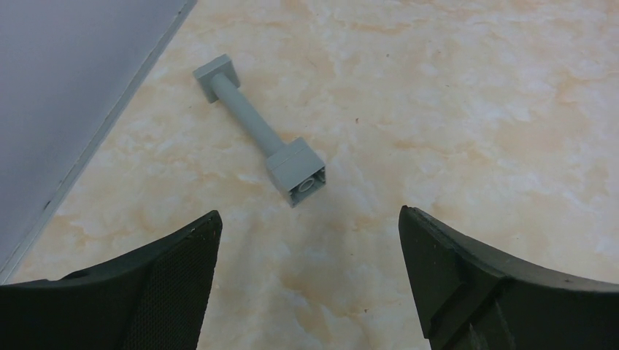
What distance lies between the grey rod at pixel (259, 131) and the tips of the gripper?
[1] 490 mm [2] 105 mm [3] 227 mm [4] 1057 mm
2
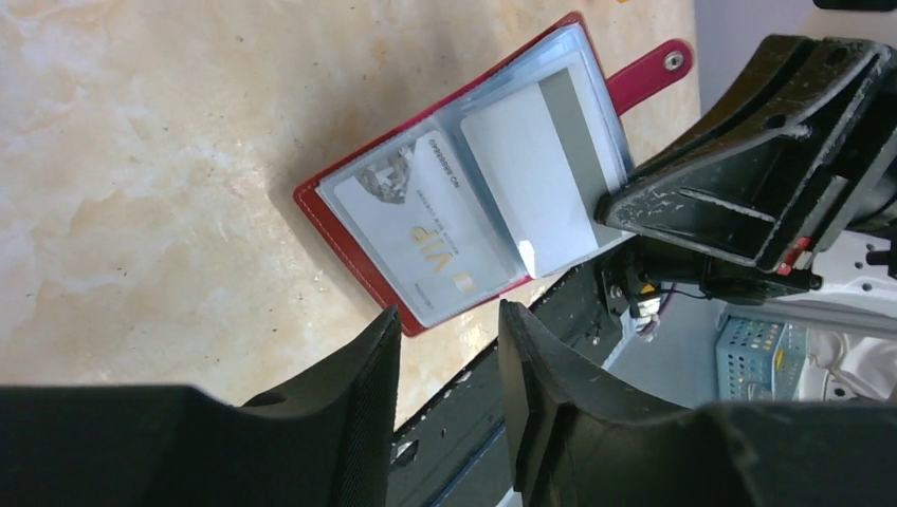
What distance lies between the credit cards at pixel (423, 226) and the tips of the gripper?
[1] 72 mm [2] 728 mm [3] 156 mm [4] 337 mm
1
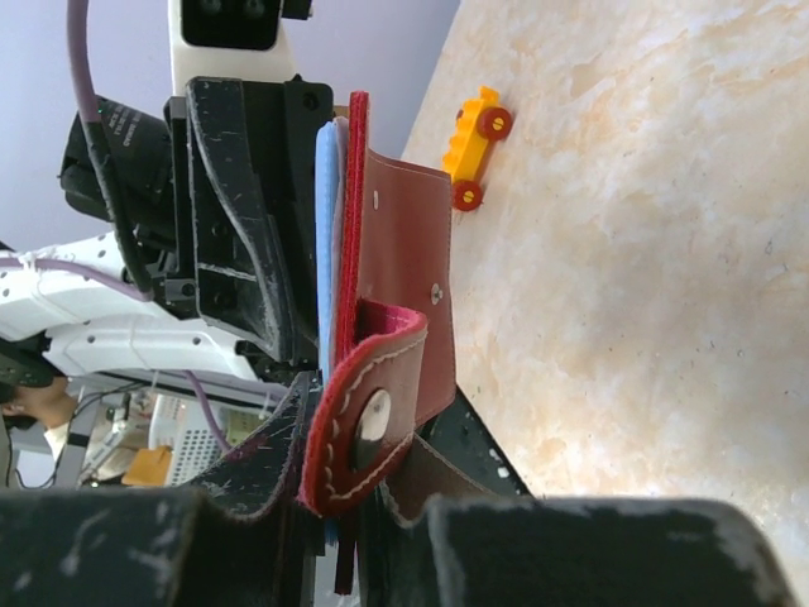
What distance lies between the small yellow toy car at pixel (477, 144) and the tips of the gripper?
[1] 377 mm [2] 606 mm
1
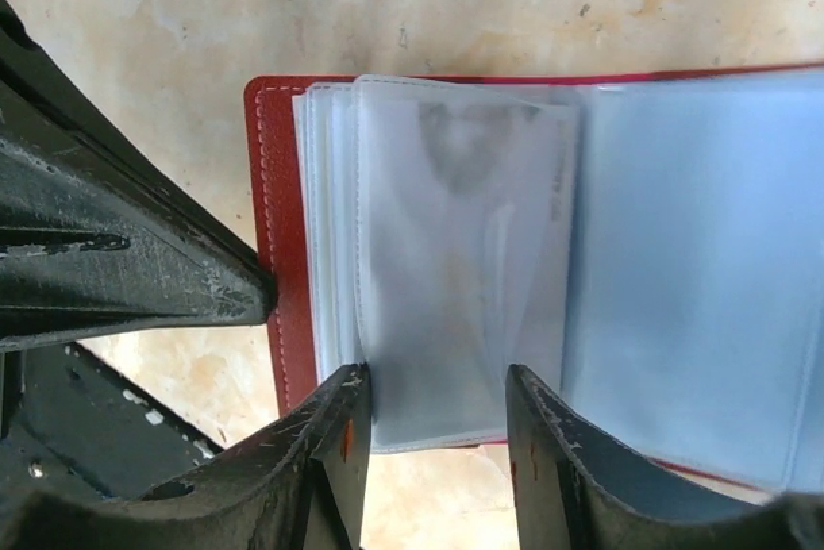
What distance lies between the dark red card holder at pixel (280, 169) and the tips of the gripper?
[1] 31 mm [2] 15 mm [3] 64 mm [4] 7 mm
3
